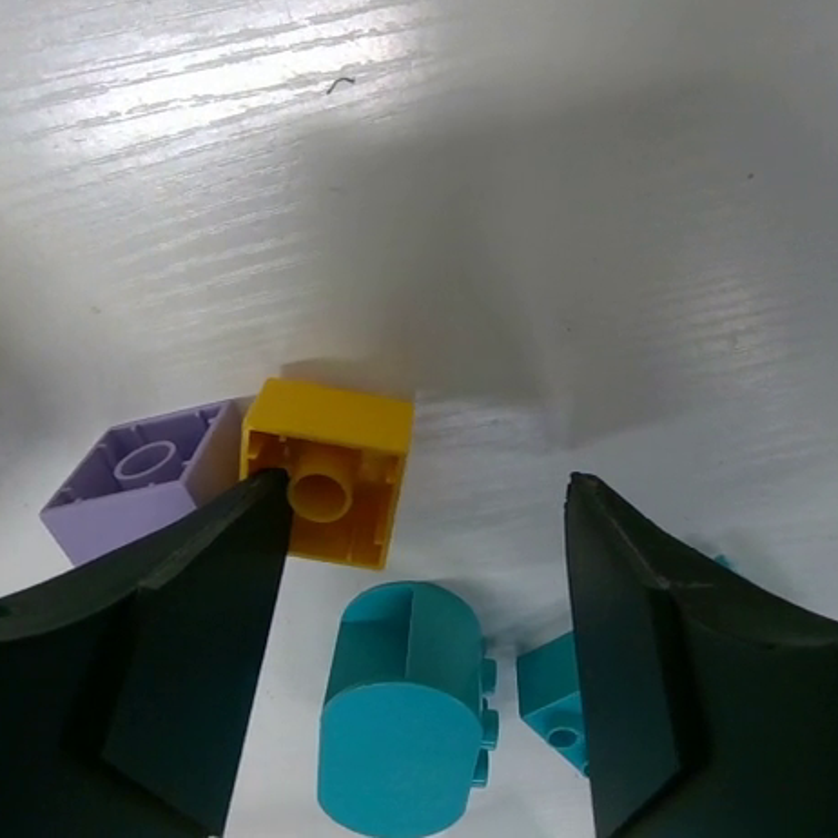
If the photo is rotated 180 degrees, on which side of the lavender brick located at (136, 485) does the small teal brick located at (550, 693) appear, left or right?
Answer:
Left.
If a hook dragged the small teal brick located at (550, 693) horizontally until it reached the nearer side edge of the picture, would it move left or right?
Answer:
Right.
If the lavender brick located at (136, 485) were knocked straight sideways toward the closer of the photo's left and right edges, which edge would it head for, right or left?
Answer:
Left.
